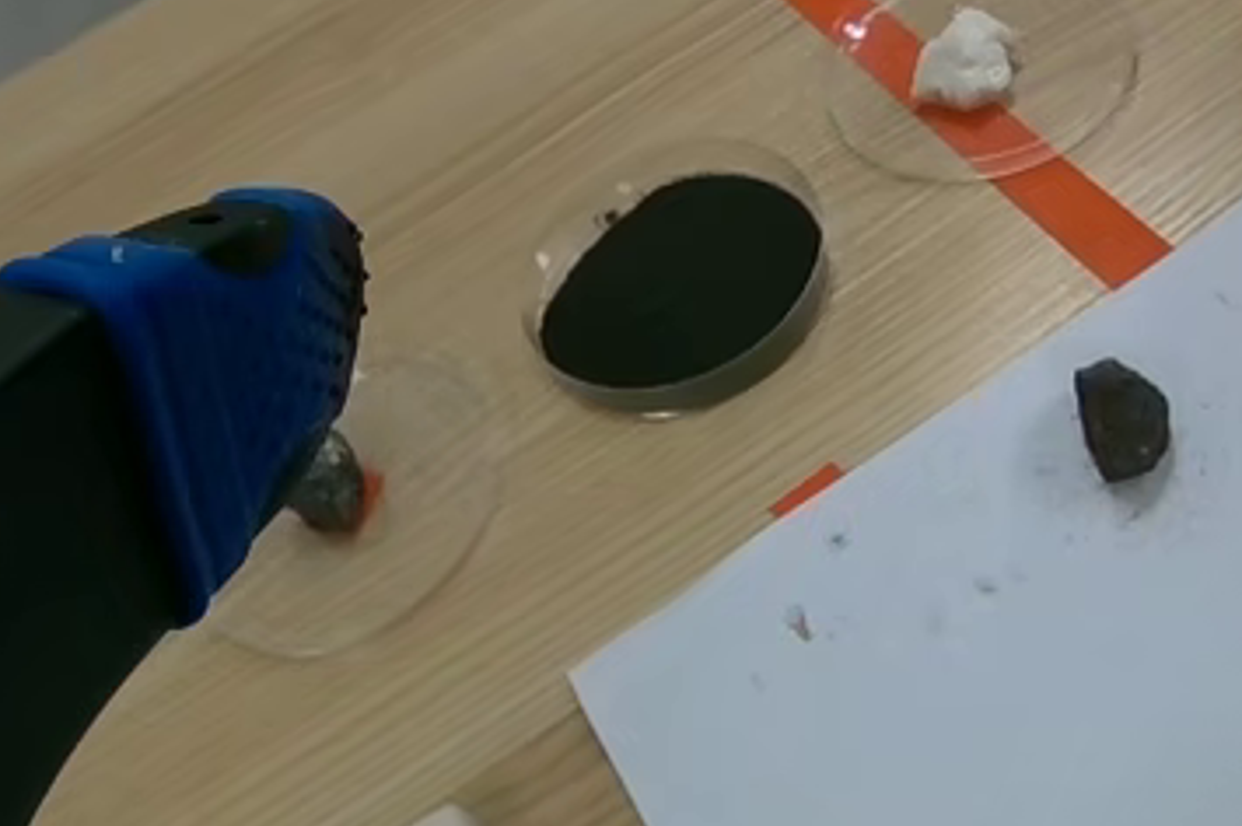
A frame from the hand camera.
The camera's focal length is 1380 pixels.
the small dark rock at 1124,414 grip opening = 1.9cm
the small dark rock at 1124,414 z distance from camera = 30.5cm
